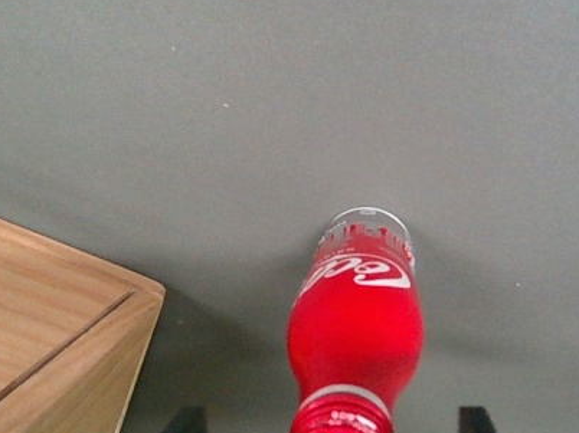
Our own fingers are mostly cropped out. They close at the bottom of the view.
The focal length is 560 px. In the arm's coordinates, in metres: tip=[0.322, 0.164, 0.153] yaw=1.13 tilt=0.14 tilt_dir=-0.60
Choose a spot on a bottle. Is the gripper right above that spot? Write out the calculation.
Bottle: at (355, 340)
Going straight down, the gripper lands at: (324, 427)
Offset right in the picture ≈ 0.008 m
Offset up in the picture ≈ 0.013 m
Picture right, in the arm's axes = (cos(yaw), sin(yaw)) = (cos(1.13), sin(1.13)) = (0.427, 0.904)
Picture up, in the arm's axes = (-sin(yaw), cos(yaw)) = (-0.904, 0.427)
Move = offset right * picture right + offset up * picture up = 0.008 * (0.427, 0.904) + 0.013 * (-0.904, 0.427) = (-0.008, 0.013) m
New position = tip + move = (0.322, 0.164) + (-0.008, 0.013) = (0.314, 0.177) m
Length of the move = sqrt((-0.008)^2 + 0.013^2) = 0.015 m
Lined up (within 0.02 m)? 0.015 < 0.02, so yes
